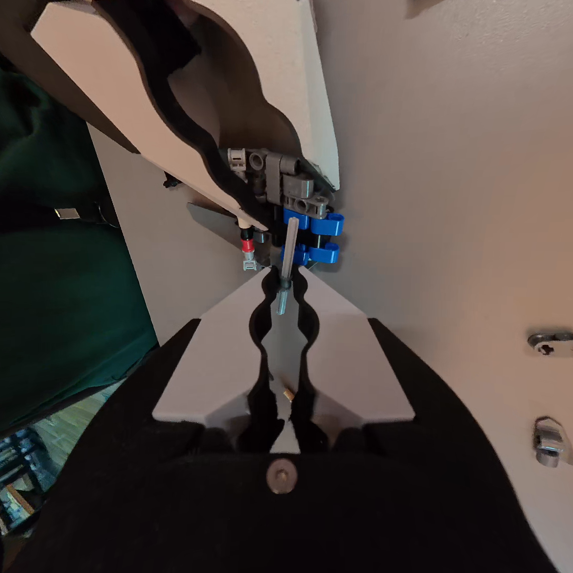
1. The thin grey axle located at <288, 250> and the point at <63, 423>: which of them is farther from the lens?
The farther one is the point at <63, 423>.
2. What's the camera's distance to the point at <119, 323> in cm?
Roughly 27.0 centimeters from the viewpoint.
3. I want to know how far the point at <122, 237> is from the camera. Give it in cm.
Looks like 26.1 centimeters.
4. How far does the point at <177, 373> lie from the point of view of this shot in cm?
Roughly 7.3 centimeters from the viewpoint.
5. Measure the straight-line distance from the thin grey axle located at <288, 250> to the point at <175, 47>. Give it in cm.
Estimated: 9.3 centimeters.
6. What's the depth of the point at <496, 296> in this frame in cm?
Depth: 12.1 centimeters.
